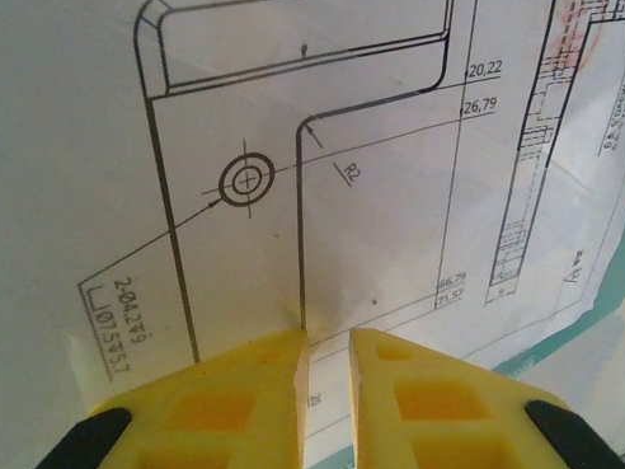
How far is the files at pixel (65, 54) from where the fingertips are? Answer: Around 6.8 centimeters.
